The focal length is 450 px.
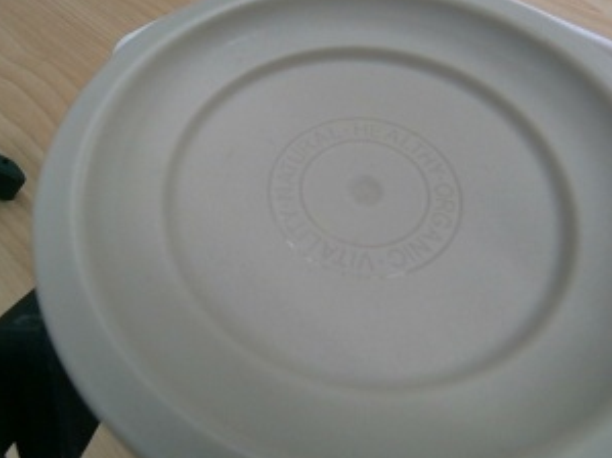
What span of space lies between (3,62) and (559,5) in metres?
0.39

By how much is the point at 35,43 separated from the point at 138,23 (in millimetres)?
70

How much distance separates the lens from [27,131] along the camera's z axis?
0.823ft

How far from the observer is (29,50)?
29.3cm

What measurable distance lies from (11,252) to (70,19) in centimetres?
19.7

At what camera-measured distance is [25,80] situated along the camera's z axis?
276 mm

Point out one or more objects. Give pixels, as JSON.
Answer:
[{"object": "round off-white plastic plate", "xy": [375, 227]}]

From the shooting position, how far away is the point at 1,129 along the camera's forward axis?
0.825 ft

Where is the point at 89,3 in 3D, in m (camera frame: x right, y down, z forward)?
(-0.162, -0.169, 0.326)

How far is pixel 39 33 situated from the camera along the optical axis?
0.995ft

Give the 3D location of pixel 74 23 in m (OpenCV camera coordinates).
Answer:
(-0.165, -0.147, 0.311)

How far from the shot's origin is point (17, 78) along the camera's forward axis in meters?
0.28

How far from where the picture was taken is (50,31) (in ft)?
1.00

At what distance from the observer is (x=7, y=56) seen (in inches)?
11.40
